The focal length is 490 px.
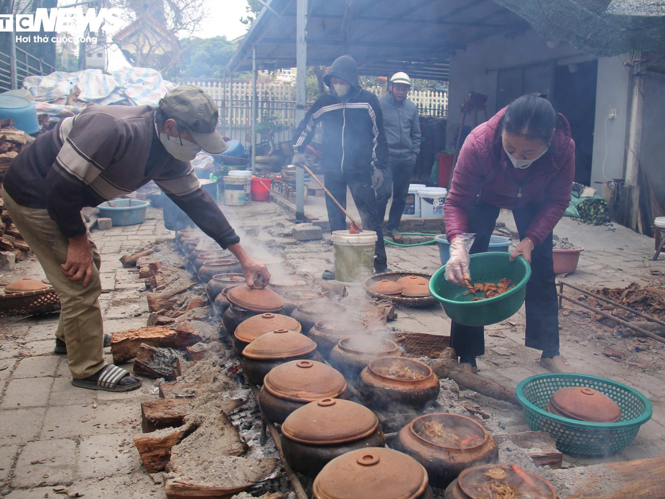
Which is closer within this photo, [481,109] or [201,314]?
[201,314]

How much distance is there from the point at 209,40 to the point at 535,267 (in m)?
30.8

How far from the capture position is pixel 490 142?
9.00 ft

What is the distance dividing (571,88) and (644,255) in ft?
17.8

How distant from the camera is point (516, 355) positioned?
3668mm

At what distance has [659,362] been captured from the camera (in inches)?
141

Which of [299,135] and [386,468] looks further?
[299,135]

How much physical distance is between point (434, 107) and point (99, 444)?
73.9 ft

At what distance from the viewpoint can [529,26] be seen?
33.4 ft

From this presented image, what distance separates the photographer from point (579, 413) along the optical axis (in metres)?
2.30

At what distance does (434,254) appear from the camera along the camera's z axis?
23.2ft

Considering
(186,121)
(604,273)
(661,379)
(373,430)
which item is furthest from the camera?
(604,273)

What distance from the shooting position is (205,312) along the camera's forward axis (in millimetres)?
4003

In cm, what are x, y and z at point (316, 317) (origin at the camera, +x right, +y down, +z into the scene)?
(-11, 44, 320)

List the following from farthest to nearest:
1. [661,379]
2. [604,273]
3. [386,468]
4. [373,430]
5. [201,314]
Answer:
[604,273] > [201,314] > [661,379] > [373,430] > [386,468]

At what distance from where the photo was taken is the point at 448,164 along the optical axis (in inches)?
475

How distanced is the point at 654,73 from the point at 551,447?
27.0 ft

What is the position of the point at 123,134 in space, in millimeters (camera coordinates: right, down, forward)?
(-1099, -605, 2601)

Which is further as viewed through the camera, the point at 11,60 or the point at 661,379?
the point at 11,60

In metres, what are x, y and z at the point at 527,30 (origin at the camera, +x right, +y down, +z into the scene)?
(4.16, -4.66, 10.35)

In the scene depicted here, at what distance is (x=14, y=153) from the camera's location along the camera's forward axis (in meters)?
7.00

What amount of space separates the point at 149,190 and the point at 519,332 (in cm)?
1093

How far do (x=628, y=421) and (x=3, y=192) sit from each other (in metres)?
3.56
